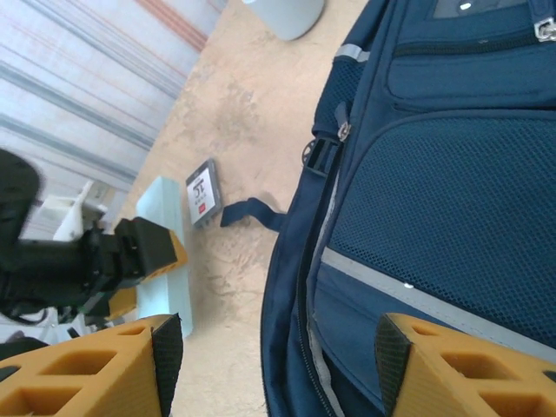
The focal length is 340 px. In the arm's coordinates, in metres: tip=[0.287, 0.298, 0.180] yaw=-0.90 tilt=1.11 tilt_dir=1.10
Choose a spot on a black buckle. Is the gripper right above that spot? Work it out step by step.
Black buckle: pixel (319, 151)
Spot straight below the gripper: (455, 364)
Offset right in the picture ≈ -0.056 m
Offset up in the picture ≈ 0.159 m
Picture right, in the arm's axes = (cos(yaw), sin(yaw)) = (cos(-0.90), sin(-0.90)) = (0.622, -0.783)
Picture up, in the arm's axes = (-sin(yaw), cos(yaw)) = (0.783, 0.622)
Move = offset right × picture right + offset up × picture up = -0.056 × (0.622, -0.783) + 0.159 × (0.783, 0.622) = (0.090, 0.143) m
Target = tip + move = (0.287, 0.298) + (0.090, 0.143) = (0.377, 0.441) m
Length of the move = √(0.090² + 0.143²) = 0.169 m
Lined up (within 0.02 m)? 0.169 ≥ 0.02, so no
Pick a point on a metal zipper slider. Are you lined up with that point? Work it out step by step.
Metal zipper slider: pixel (339, 110)
Spot straight below the gripper: (455, 364)
Offset right in the picture ≈ -0.027 m
Offset up in the picture ≈ 0.177 m
Picture right, in the arm's axes = (cos(yaw), sin(yaw)) = (cos(-0.90), sin(-0.90)) = (0.622, -0.783)
Picture up, in the arm's axes = (-sin(yaw), cos(yaw)) = (0.783, 0.622)
Move = offset right × picture right + offset up × picture up = -0.027 × (0.622, -0.783) + 0.177 × (0.783, 0.622) = (0.122, 0.131) m
Target = tip + move = (0.287, 0.298) + (0.122, 0.131) = (0.409, 0.429) m
Length of the move = √(0.122² + 0.131²) = 0.179 m
Lined up (within 0.02 m)? 0.179 ≥ 0.02, so no
